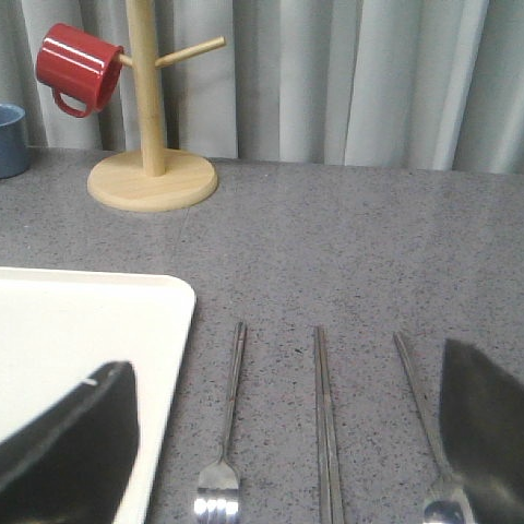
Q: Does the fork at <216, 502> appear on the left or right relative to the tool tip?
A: Left
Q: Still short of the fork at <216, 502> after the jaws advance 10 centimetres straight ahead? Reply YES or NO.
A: YES
